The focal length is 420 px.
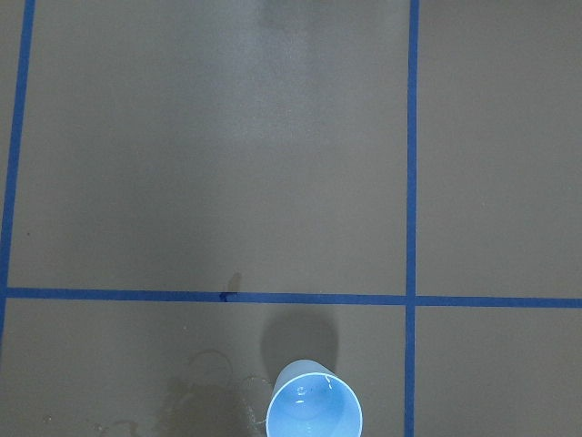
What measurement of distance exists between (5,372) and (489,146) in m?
0.533

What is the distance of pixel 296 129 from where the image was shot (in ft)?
1.420

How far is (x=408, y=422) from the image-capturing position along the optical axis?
1.380ft

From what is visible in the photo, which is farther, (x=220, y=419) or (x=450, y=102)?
(x=450, y=102)

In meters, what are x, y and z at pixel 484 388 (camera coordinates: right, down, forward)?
(0.198, 0.175, 0.429)

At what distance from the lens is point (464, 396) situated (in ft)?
1.399

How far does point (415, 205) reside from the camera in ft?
1.434

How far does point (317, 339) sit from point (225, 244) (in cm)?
13.2

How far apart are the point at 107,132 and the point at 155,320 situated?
19.1cm

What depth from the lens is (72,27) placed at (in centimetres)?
42.3

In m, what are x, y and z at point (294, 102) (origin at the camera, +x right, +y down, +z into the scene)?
(0.003, -0.119, 0.435)

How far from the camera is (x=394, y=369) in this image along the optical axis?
16.66 inches

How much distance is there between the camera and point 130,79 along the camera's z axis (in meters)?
0.423

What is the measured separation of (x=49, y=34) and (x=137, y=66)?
0.305 ft

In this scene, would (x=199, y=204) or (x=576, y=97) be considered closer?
(x=199, y=204)

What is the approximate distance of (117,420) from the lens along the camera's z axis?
39.8cm

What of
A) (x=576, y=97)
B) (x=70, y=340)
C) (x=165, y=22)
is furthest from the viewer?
(x=576, y=97)

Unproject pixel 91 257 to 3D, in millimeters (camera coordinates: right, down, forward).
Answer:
(-194, 39, 407)

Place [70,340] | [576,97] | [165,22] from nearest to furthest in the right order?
[70,340] → [165,22] → [576,97]

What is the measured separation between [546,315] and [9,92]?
59.3 cm

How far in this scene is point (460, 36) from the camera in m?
0.455

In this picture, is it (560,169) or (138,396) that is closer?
(138,396)

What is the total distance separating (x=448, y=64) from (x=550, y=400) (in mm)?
369
